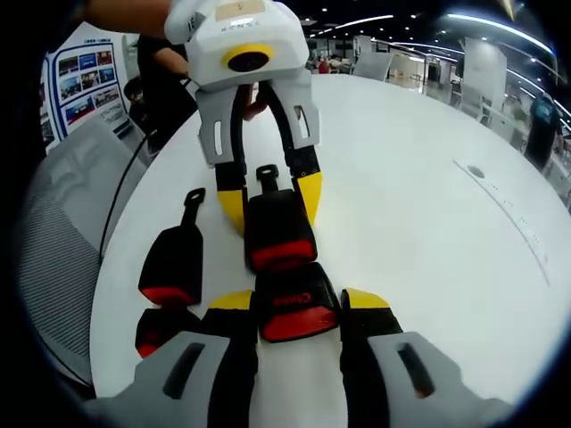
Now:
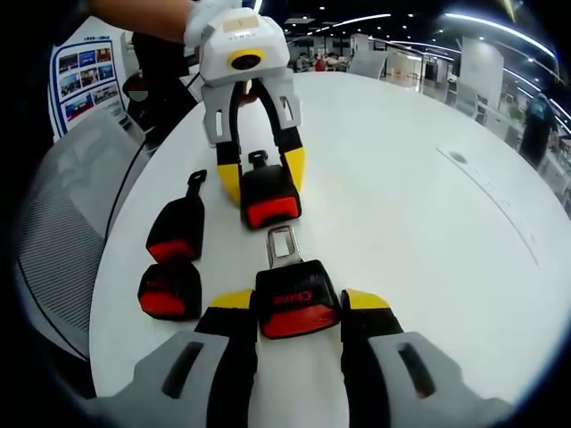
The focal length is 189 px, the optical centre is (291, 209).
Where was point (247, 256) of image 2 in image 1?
hidden
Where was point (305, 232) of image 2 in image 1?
hidden
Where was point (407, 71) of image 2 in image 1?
[410, 73]
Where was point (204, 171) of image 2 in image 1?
[203, 190]
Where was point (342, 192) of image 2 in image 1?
[362, 218]
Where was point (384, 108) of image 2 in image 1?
[395, 113]
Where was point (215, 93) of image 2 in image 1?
[212, 99]
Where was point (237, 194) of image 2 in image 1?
[241, 224]
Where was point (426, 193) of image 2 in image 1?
[450, 215]
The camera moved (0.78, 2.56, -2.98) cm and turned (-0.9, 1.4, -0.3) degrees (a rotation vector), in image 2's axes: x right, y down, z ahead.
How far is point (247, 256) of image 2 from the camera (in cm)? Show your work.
In image 1: hidden, so can't triangulate
Depth ≈ 15.6 cm
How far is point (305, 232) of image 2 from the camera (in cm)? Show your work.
In image 1: hidden, so can't triangulate
Depth ≈ 17.0 cm
